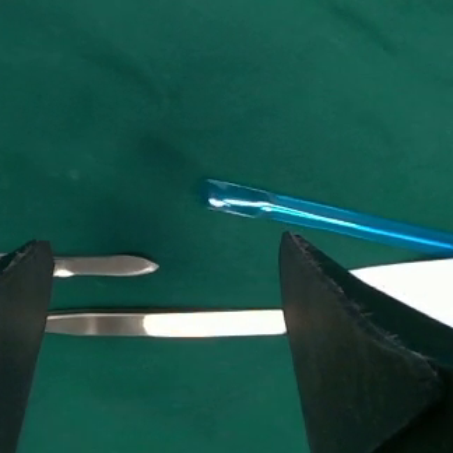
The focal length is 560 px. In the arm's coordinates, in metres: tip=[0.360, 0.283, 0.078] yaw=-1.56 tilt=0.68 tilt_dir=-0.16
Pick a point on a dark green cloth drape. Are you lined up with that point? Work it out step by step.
Dark green cloth drape: at (58, 118)
Where the gripper would land, going straight down: (152, 206)
Offset right in the image ≈ -0.031 m
Offset up in the image ≈ 0.032 m
Image right, in the arm's axes = (cos(yaw), sin(yaw)) = (cos(-1.56), sin(-1.56)) = (0.011, -1.000)
Image up, in the arm's axes = (-sin(yaw), cos(yaw)) = (1.000, 0.011)
Move = offset right × image right + offset up × image up = -0.031 × (0.011, -1.000) + 0.032 × (1.000, 0.011) = (0.032, 0.031) m
Goal = tip + move = (0.360, 0.283) + (0.032, 0.031) = (0.392, 0.314) m
Distance to move = √(0.032² + 0.031²) = 0.045 m
Lined up (within 0.02 m)? 0.045 ≥ 0.02, so no
